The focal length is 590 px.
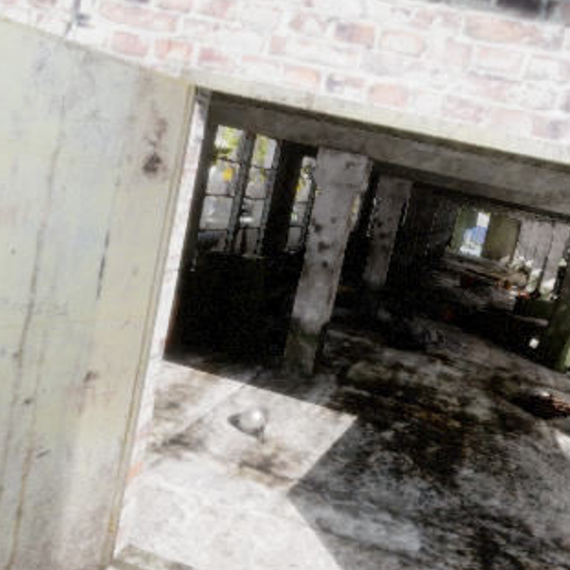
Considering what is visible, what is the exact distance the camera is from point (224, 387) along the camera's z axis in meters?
9.30

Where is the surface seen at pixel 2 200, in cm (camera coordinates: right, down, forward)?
(-156, -48, 360)

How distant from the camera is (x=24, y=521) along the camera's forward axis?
434cm

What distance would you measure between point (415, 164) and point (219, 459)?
539cm

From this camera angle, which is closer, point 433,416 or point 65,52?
point 65,52

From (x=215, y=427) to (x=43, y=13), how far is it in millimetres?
5105

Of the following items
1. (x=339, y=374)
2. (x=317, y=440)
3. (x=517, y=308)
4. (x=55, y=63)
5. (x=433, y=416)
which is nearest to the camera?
(x=55, y=63)

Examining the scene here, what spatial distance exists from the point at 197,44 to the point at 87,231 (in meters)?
1.56

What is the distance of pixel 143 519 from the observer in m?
5.76

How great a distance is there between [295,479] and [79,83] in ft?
16.0

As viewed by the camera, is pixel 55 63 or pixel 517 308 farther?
pixel 517 308

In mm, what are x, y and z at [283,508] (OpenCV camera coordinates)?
(26, 2333, 6268)

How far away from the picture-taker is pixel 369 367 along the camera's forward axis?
1164 cm

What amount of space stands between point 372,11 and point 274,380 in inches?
277

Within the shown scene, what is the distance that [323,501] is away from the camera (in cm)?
652

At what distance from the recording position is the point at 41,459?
169 inches

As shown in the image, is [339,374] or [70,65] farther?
[339,374]

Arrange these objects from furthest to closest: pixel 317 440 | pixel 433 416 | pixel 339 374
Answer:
pixel 339 374
pixel 433 416
pixel 317 440

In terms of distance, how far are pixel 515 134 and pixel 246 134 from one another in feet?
34.1

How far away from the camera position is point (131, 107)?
13.2 feet

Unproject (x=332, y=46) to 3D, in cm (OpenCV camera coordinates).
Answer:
(35, -165, 401)

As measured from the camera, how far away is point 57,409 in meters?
4.27

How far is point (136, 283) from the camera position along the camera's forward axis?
4.46 m
